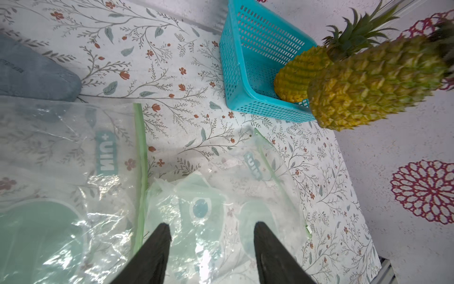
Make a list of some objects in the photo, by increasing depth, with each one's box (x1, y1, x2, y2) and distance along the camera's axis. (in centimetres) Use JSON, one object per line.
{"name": "clear plastic zip bag", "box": [0, 97, 147, 284], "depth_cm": 20.8}
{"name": "turquoise plastic basket", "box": [220, 0, 316, 122], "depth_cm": 45.6}

